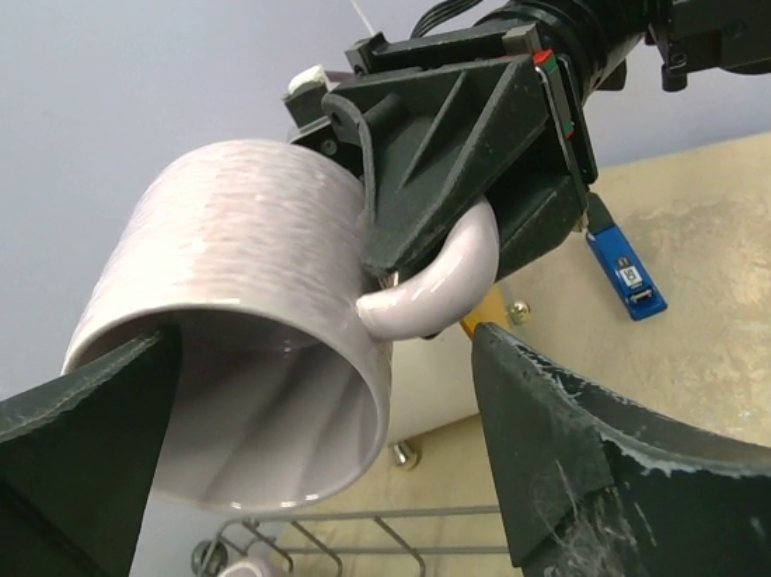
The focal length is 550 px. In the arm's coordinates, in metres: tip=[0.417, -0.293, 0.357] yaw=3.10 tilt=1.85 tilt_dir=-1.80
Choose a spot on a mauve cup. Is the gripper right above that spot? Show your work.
Mauve cup: at (239, 251)
Where the gripper would land: (325, 337)
Offset right in the picture ≈ -0.002 m
Offset up in the picture ≈ 0.000 m
Picture right, in the arm's axes = (cos(yaw), sin(yaw)) = (cos(3.10), sin(3.10)) = (-0.999, 0.042)
Picture up, in the arm's axes = (-sin(yaw), cos(yaw)) = (-0.042, -0.999)
Move = offset right × picture right + offset up × picture up = -0.002 × (-0.999, 0.042) + 0.000 × (-0.042, -0.999) = (0.002, 0.000) m
Goal = tip + move = (0.417, -0.293) + (0.002, 0.000) = (0.419, -0.293) m
Length of the move = √(0.002² + 0.000²) = 0.002 m
Lined up (within 0.02 m)? 0.002 < 0.02, so yes
